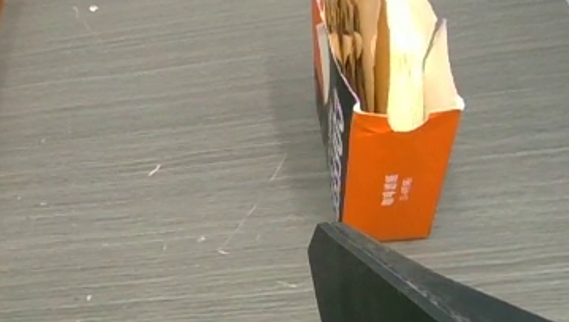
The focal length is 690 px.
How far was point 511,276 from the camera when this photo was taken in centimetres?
45.9

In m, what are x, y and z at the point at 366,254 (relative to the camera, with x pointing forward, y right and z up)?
(0.127, 0.014, -0.016)

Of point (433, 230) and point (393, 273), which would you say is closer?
point (393, 273)

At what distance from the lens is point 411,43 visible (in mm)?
388

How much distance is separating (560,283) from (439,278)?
37.1 centimetres

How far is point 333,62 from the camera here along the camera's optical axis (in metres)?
0.412

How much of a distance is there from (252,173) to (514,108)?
192mm

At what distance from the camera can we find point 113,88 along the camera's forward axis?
0.568m

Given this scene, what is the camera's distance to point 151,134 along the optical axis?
1.758 feet

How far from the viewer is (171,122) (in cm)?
54.2

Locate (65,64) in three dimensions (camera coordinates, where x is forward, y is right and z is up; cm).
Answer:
(58.7, -19.4, 8.7)

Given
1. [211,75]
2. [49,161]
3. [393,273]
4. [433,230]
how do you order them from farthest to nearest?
[211,75] > [49,161] > [433,230] > [393,273]

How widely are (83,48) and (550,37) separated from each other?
14.95 inches

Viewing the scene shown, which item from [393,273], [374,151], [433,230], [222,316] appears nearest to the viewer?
[393,273]

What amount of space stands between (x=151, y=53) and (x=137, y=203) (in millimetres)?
159

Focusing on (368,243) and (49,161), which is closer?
(368,243)

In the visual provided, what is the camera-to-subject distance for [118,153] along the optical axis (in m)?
0.525

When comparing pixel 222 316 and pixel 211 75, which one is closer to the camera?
pixel 222 316

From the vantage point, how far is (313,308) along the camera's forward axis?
44.7 cm

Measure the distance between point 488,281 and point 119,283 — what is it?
23.2cm

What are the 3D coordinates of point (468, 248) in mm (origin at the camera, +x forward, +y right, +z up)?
(472, 112, -55)

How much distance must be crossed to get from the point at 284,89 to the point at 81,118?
0.545ft

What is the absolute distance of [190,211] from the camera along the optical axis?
1.609 feet
